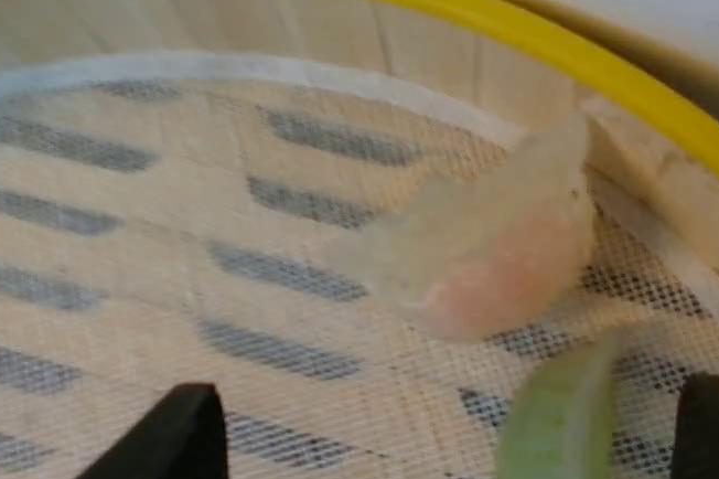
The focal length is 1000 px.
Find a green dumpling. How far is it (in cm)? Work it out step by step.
Position in the image: (557, 451)
Edges: (498, 440), (612, 454)
Size in the image = sqrt((612 - 498)^2 + (454 - 440)^2) = 115 px
Physical size ≈ 1.9 cm
Depth = focal length * physical size / size in the image = 1000 * 1.9 / 115 = 16.5 cm
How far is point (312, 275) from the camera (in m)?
0.18
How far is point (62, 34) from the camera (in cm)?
18.2
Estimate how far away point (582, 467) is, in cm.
16.3
